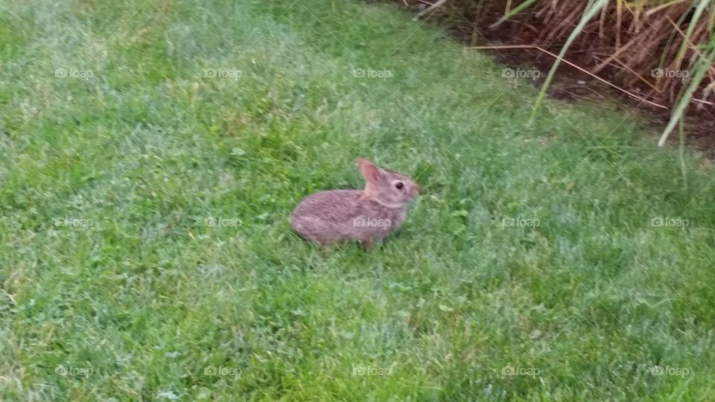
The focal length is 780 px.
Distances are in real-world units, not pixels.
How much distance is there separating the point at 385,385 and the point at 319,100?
7.61 feet

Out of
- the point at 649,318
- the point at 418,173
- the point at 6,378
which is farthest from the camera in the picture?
the point at 418,173

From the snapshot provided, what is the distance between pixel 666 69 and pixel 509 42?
121 centimetres

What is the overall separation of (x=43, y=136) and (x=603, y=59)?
12.7 feet

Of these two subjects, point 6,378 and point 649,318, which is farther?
point 649,318

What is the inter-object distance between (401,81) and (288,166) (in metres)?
1.30

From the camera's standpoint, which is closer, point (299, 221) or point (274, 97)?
point (299, 221)

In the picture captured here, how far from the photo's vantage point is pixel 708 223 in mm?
4191

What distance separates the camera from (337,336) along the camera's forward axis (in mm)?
3266

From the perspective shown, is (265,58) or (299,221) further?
(265,58)

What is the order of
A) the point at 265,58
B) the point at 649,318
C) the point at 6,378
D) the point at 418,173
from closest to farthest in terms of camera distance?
the point at 6,378 → the point at 649,318 → the point at 418,173 → the point at 265,58

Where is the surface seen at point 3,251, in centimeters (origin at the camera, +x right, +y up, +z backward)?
(-163, -23, -359)

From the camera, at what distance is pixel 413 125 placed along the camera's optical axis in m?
4.76

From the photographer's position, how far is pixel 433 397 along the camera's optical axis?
302 centimetres

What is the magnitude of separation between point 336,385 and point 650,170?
8.42 feet

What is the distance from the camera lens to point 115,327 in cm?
326

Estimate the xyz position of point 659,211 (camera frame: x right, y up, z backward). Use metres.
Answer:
(1.65, -0.05, -4.26)

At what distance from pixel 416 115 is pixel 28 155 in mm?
2260

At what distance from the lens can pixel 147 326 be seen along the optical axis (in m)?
3.25

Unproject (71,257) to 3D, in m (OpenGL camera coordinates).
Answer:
(-1.32, -0.26, -3.60)

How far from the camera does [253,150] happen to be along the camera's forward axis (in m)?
4.38

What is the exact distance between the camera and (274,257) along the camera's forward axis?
370 cm

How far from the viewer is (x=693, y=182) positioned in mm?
4523
